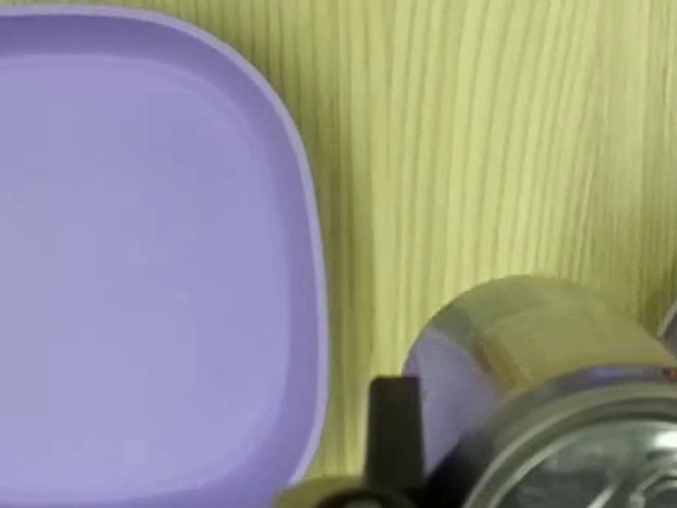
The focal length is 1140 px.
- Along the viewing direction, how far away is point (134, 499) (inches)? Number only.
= 16.0
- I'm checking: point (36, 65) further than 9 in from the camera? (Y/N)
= Y.
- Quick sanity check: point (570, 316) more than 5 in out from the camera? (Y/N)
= Y.
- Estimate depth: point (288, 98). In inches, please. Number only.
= 15.5
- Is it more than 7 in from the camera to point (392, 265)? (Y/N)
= Y.
